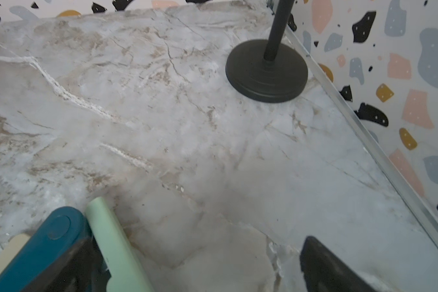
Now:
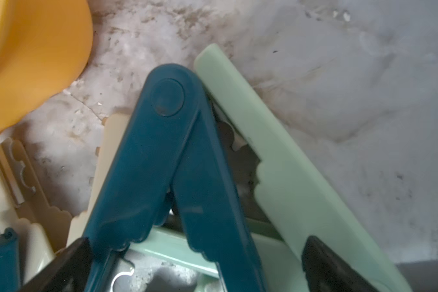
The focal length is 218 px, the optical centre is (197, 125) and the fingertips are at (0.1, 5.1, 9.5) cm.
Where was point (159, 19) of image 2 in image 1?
[77, 177]
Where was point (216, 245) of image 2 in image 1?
out of view
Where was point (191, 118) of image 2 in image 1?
[68, 242]
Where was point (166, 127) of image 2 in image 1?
[50, 247]
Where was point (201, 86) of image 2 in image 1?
[85, 222]
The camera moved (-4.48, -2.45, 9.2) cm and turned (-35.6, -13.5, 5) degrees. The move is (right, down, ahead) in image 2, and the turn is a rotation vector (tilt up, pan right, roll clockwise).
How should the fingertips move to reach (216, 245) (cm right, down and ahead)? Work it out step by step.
Same point in image 1: out of view, so can't triangulate
Depth ≈ 9.1 cm
Right of the camera ≈ 0.8 cm
Down from the camera ≈ 4.7 cm
From the fingertips = (right, down, depth) - fingertips = (0.8, 4.7, 9.1) - (0.1, 5.1, 9.5) = (0.7, -0.4, -0.4) cm
Between the fingers? yes
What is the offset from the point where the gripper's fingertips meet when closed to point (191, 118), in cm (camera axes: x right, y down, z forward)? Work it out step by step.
Same point in image 1: (68, 242)
Lens distortion: small, but non-square pixels can throw off triangulation
Depth ≈ 9.6 cm
Right of the camera = (x - centre x) · depth / focal length = (191 - 197) · 9.6 / 218 = -0.3 cm
Down from the camera = (y - centre y) · depth / focal length = (118 - 125) · 9.6 / 218 = -0.3 cm
From the fingertips = (right, down, depth) - fingertips = (-0.3, -0.3, 9.6) - (0.1, 5.1, 9.5) = (-0.4, -5.4, 0.1) cm
Between the fingers? no
